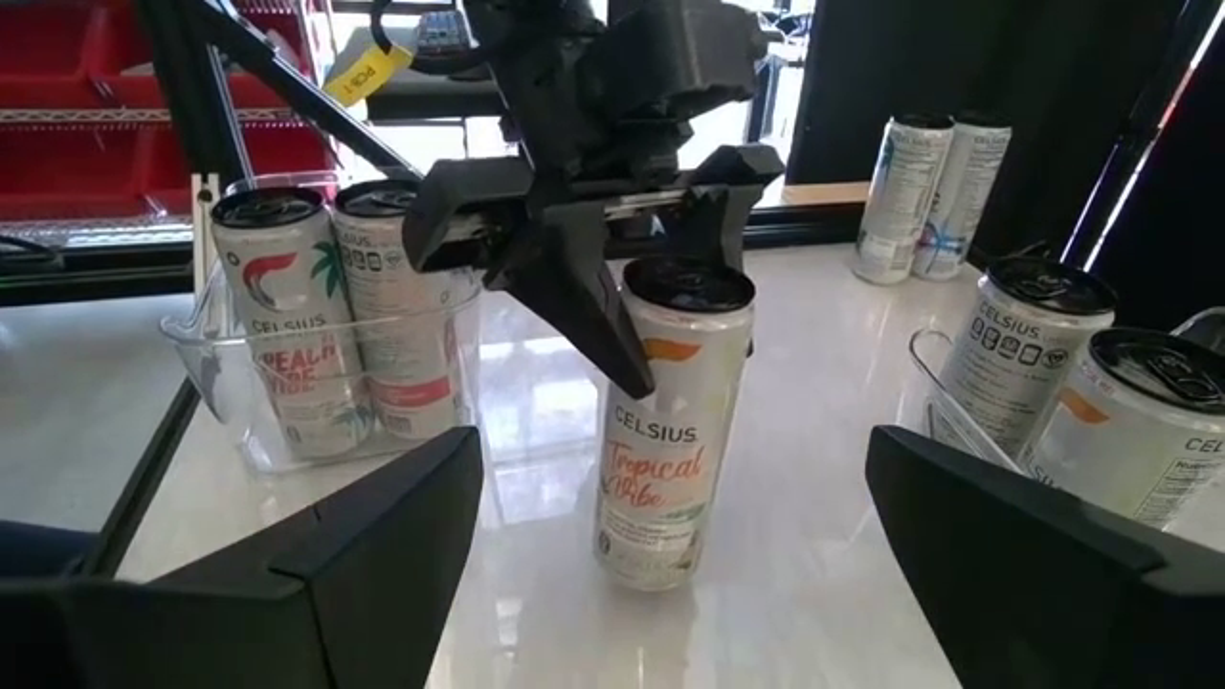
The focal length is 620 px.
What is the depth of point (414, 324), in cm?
34.9
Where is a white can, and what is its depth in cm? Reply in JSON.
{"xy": [1044, 307], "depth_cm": 27.5}
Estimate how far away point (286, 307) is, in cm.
32.2
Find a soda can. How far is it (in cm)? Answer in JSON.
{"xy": [915, 142], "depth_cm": 54.7}
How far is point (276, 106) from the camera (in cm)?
183.4
